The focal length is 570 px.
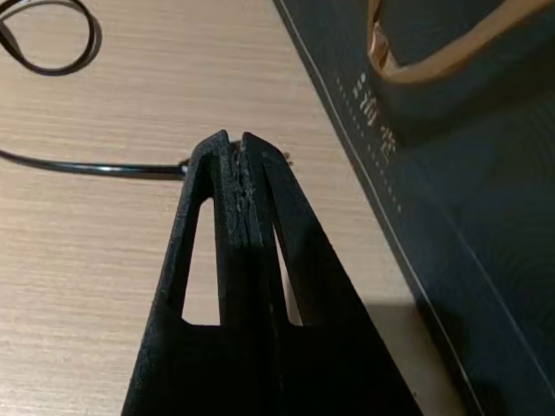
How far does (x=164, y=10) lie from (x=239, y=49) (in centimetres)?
5.5

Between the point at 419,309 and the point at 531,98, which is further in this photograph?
the point at 419,309

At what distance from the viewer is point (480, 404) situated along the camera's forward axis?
10.40 inches

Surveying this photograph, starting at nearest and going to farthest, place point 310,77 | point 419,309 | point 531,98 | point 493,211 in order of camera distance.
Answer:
point 531,98, point 493,211, point 419,309, point 310,77

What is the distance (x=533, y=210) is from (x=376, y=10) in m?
0.105

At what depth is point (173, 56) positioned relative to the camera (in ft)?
1.084

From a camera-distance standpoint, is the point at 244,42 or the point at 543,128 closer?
the point at 543,128

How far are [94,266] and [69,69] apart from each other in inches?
4.85

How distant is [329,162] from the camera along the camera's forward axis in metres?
0.322

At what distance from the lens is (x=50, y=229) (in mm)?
268

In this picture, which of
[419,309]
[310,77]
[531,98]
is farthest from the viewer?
[310,77]

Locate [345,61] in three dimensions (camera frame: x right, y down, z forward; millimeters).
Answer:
(34, -77, 301)

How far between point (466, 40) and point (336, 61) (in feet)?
0.467

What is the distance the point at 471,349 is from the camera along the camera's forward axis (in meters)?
0.262

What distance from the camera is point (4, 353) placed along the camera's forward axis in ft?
0.781

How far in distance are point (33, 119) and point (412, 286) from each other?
0.216m

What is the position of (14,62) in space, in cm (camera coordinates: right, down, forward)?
(-15.4, -8.5, 30.9)

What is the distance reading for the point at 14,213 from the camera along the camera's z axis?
10.53 inches

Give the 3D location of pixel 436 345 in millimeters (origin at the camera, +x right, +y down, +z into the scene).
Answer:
(72, 64, 286)

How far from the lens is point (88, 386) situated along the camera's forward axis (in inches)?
9.45

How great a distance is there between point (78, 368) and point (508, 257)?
0.590ft

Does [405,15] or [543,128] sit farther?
[405,15]

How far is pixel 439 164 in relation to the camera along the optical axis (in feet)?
0.828
